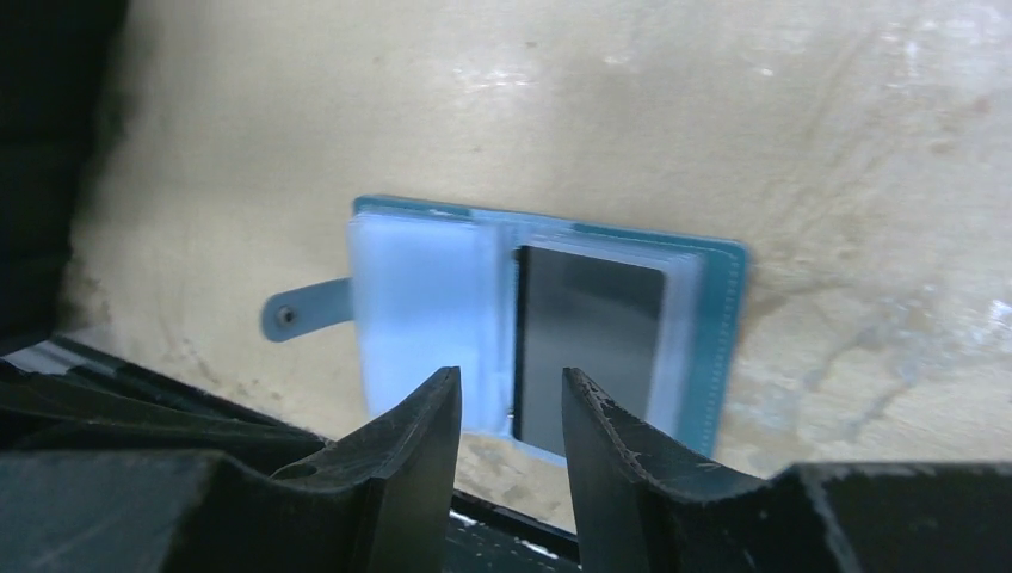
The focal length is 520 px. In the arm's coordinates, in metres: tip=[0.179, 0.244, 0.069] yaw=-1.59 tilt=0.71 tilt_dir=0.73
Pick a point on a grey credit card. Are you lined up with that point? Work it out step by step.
Grey credit card: at (588, 299)
Spot straight below the gripper: (577, 329)
Gap right in the picture: about 0.004 m
Gap up in the picture: about 0.012 m
Picture right, in the arm's axes = (cos(yaw), sin(yaw)) = (cos(-1.59), sin(-1.59)) = (-0.019, -1.000)
Picture up, in the arm's axes = (-sin(yaw), cos(yaw)) = (1.000, -0.019)
Move = gap right * picture right + gap up * picture up = 0.004 * (-0.019, -1.000) + 0.012 * (1.000, -0.019) = (0.012, -0.004) m
New position = tip + move = (0.179, 0.244) + (0.012, -0.004) = (0.191, 0.240) m
Length of the move = sqrt(0.012^2 + (-0.004)^2) = 0.013 m
Lined up (within 0.02 m)? 0.013 < 0.02, so yes
